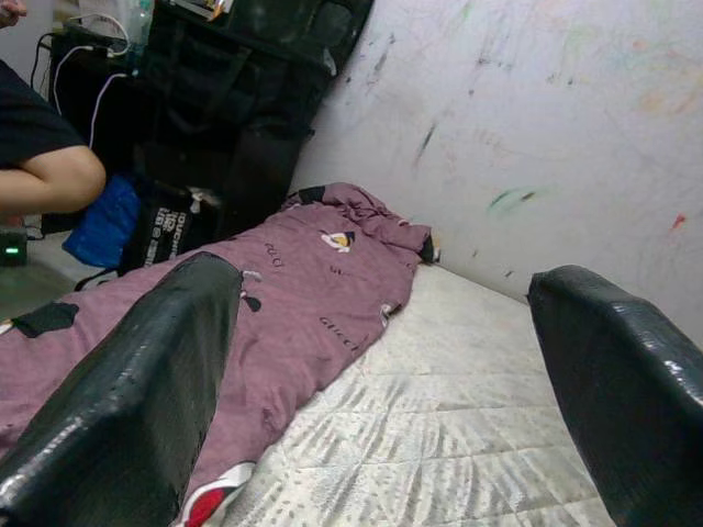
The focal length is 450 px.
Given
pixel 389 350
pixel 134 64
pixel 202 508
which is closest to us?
pixel 202 508

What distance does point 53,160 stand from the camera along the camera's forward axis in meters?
0.919

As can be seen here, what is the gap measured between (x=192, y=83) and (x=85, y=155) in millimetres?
315

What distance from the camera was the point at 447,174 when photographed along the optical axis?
135.6 centimetres

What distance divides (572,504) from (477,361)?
321 millimetres

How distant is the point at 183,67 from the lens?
1110 mm

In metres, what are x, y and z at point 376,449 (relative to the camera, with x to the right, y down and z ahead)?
(0.033, 0.261, 0.604)

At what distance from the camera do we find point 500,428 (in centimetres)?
73.2

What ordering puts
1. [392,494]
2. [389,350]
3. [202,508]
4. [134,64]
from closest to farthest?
[202,508]
[392,494]
[389,350]
[134,64]

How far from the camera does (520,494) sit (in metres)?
0.611

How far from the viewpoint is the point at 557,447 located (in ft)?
2.411

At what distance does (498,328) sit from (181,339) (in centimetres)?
110.8

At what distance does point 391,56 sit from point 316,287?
78.8 cm

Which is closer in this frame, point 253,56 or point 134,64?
point 253,56

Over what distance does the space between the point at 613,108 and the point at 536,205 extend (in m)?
0.308

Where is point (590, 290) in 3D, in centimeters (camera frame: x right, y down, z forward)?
(4.4, 0.6, 8.3)

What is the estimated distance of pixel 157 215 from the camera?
1.289 metres

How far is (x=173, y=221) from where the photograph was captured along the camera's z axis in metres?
1.292

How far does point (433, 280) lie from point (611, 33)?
771 mm

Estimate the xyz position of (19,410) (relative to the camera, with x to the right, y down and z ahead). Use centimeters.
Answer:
(-33.8, 15.6, 45.4)

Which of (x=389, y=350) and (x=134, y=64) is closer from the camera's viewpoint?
(x=389, y=350)

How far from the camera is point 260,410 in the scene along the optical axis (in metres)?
0.547

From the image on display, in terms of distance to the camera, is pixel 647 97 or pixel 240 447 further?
pixel 647 97
